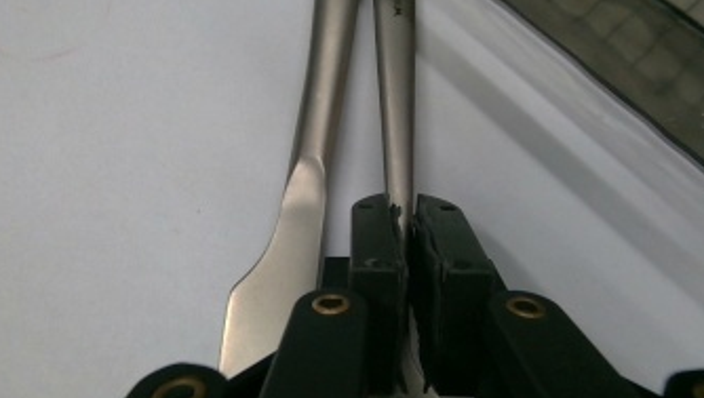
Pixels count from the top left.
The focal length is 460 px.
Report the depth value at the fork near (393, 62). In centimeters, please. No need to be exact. Approximately 13 cm.
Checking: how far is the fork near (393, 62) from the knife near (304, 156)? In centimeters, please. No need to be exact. The distance is about 4 cm.
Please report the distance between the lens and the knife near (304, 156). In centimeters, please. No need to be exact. It's 12 cm away.
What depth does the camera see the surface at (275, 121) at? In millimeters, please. The depth is 126 mm.
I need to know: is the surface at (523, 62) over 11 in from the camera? no
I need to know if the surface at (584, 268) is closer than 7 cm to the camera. no
